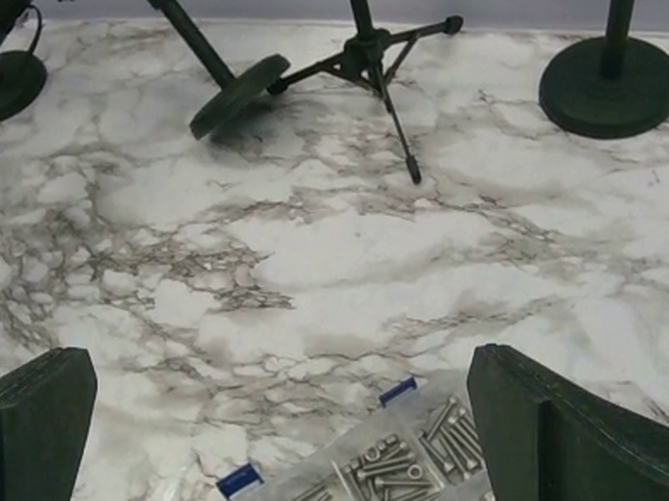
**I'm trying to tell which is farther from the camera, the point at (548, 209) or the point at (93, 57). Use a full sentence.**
As for the point at (548, 209) and the point at (93, 57), the farther away is the point at (93, 57).

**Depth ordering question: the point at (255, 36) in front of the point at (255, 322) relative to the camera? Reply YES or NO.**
NO

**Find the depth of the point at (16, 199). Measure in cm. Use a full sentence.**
The estimated depth of the point at (16, 199) from the camera is 67.2 cm.

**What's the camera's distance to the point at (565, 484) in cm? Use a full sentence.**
The point at (565, 484) lies at roughly 9.7 cm from the camera.

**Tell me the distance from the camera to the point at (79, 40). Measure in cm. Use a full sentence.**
The distance between the lens and the point at (79, 40) is 80.5 cm.

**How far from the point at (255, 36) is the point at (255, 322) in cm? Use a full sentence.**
The distance of the point at (255, 322) from the point at (255, 36) is about 35.5 cm.

